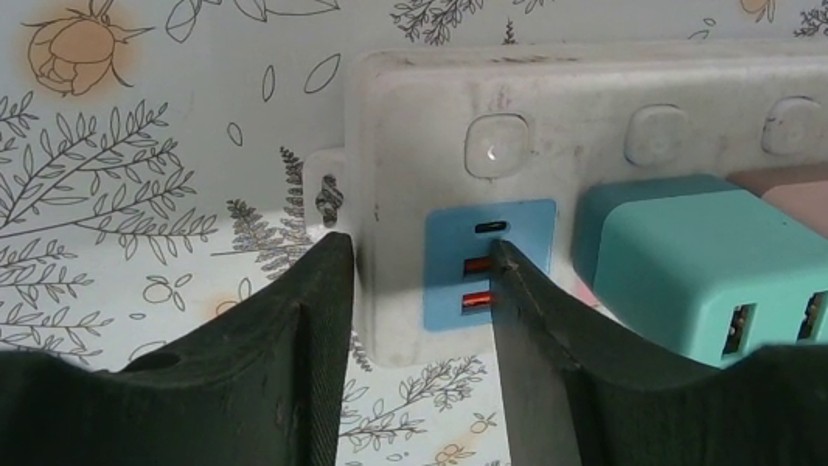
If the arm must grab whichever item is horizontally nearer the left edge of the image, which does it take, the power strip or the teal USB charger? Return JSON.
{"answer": "the power strip"}
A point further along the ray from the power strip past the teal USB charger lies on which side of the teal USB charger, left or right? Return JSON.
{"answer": "right"}
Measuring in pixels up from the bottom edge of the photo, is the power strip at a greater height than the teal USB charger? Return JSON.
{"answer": "yes"}
